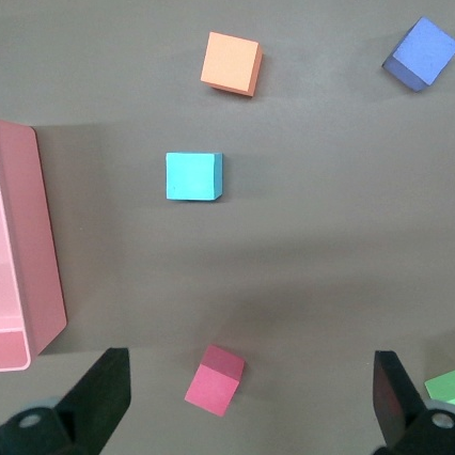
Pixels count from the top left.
fingertips to the orange cube at [232, 57], full move in tool frame pls
Reply in plain English.
48 millimetres to the left, 210 millimetres up and 358 millimetres forward to reach the orange cube at [232, 57].
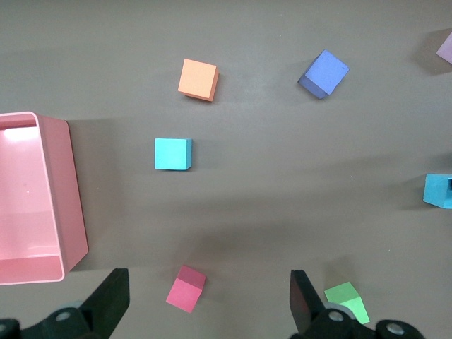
fingertips to the orange cube at [200, 75], full move in tool frame pls
Reply in plain English.
42 millimetres to the left, 210 millimetres up and 358 millimetres forward to reach the orange cube at [200, 75].
